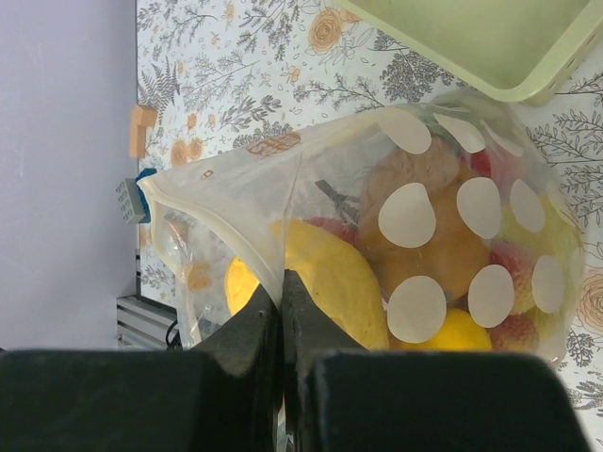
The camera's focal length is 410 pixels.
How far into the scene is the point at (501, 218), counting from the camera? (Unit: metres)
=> Approximately 0.192 metres.
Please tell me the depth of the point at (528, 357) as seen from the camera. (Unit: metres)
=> Approximately 0.035 metres.
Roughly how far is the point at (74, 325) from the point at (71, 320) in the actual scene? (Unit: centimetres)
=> Approximately 1.1 centimetres.
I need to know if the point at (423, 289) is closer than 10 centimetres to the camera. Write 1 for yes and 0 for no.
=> 0
